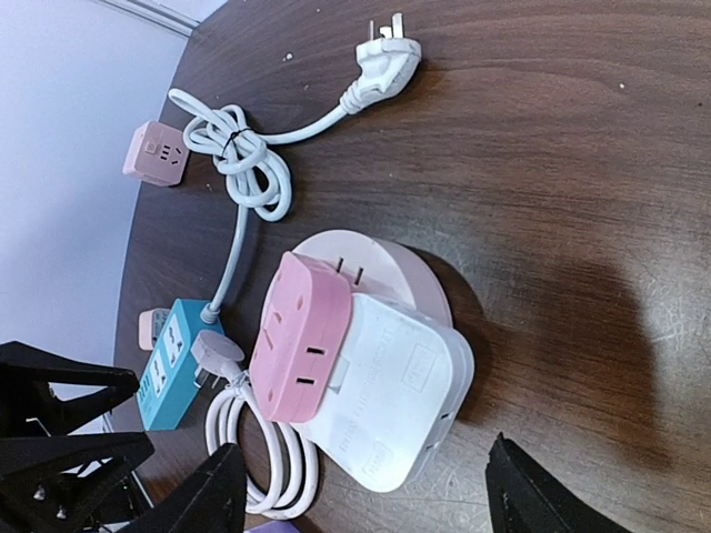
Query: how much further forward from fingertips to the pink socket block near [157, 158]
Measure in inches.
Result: approximately 12.2 inches
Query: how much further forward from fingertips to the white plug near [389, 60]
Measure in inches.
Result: approximately 5.5 inches
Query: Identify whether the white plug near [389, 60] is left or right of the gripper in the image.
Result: right
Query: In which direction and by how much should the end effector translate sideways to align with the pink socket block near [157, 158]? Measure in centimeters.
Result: 22.4 centimeters to the left
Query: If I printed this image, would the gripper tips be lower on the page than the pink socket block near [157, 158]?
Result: yes
